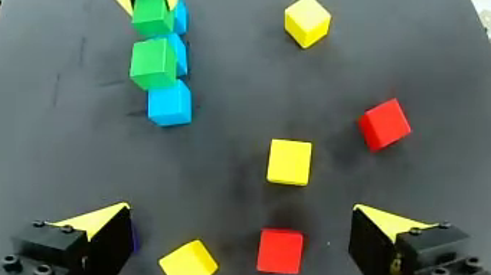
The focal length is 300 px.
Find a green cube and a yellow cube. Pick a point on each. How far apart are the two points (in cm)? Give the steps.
Green cube: at (154, 62), depth ≈ 22.6 cm
Yellow cube: at (307, 20), depth ≈ 25.1 cm
Gap in the image plane ≈ 13.0 cm
Depth gap = 25.1 - 22.6 = 2.5 cm
Total distance = √(gap in the image plane² + depth gap²) = √(13.0² + 2.5²) = 13.2 cm
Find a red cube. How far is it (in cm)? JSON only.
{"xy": [281, 244], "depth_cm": 19.6}
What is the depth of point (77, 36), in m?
0.326
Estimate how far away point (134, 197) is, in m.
0.251
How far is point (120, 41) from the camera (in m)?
0.311
